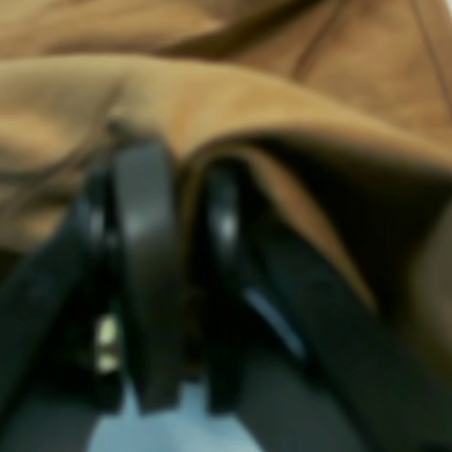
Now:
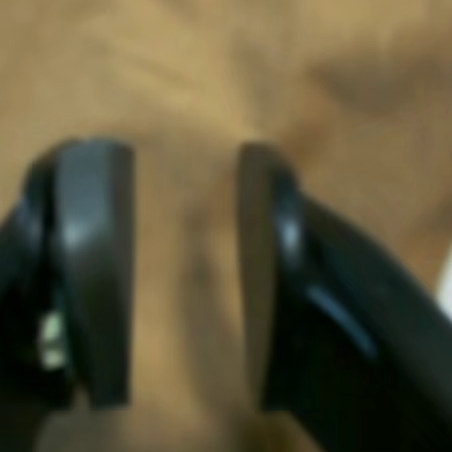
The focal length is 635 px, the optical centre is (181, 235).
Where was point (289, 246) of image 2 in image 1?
on the gripper
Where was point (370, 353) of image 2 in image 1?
on the gripper
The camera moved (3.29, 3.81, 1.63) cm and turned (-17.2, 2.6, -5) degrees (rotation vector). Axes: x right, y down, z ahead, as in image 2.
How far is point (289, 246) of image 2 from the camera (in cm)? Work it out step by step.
In image 1: it moves with the camera, so can't triangulate
Estimated depth ≈ 8.9 cm
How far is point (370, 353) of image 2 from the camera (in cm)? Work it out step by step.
In image 1: it moves with the camera, so can't triangulate
Estimated depth ≈ 7.3 cm
